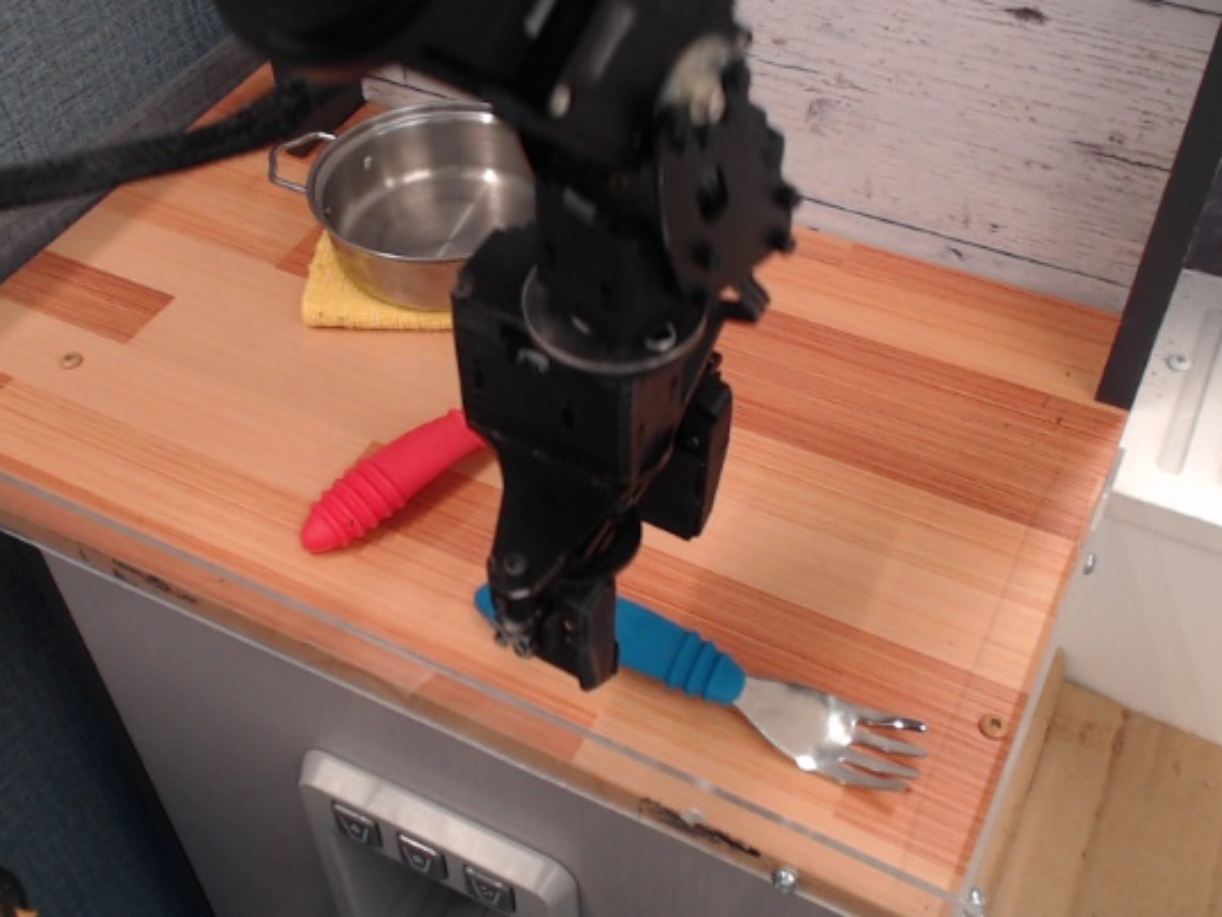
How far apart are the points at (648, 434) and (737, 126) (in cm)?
8.9
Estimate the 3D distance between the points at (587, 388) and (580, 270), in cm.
3.2
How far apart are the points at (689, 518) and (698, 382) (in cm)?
5.0
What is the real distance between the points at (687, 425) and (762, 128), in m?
0.102
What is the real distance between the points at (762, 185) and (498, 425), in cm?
9.4
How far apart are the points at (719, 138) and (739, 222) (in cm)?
2.7
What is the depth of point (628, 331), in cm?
28.3
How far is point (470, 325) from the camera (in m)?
0.309
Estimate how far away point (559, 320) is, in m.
0.294
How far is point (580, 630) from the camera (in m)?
0.324
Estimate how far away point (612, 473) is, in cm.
32.0
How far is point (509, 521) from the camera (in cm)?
31.5
